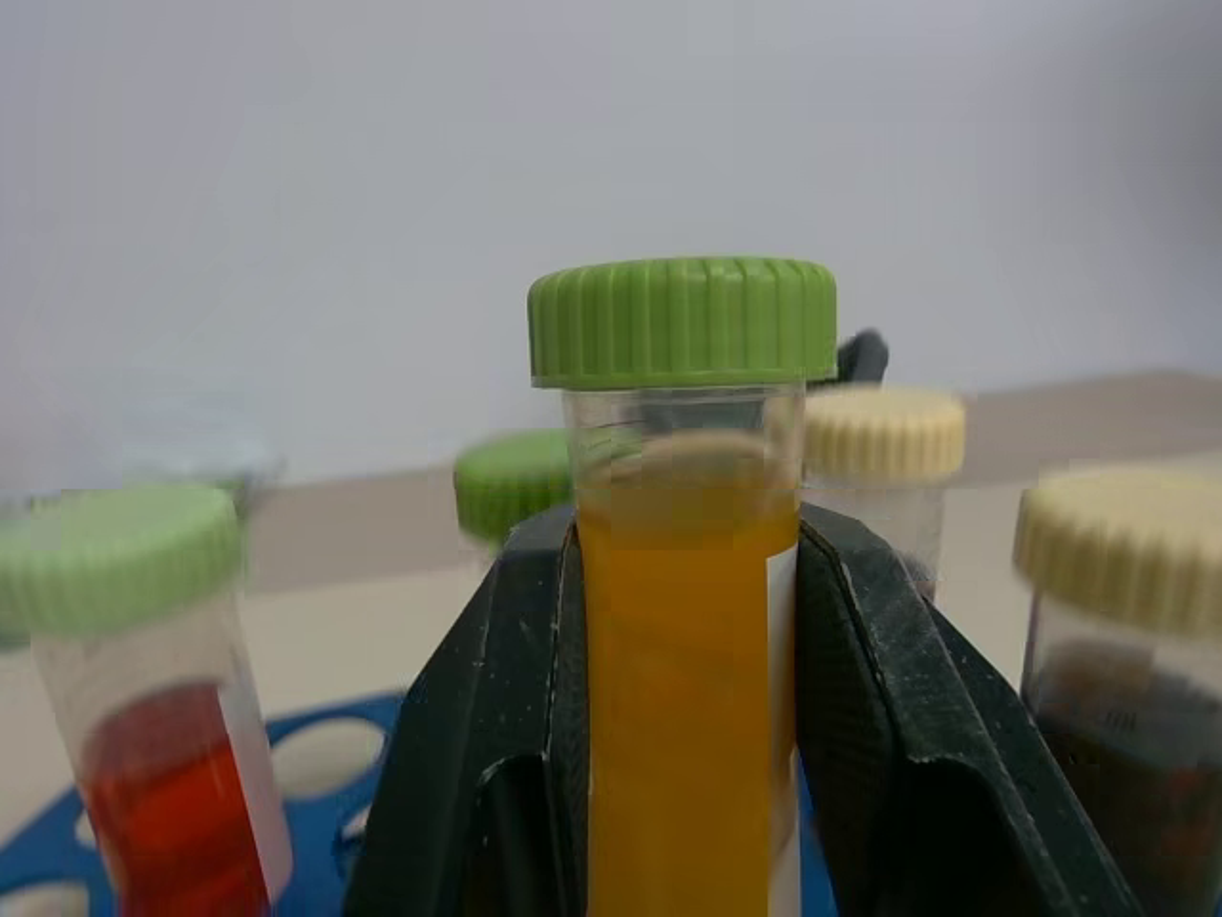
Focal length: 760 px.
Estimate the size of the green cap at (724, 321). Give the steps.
Real span ≈ 3.2 cm
Edge pixels: (530, 327), (835, 318)
Apparent span = √((835 - 530)² + (327 - 318)²) = 305 px
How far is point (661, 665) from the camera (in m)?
0.079
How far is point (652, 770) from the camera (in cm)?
8.1
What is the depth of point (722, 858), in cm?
8.4
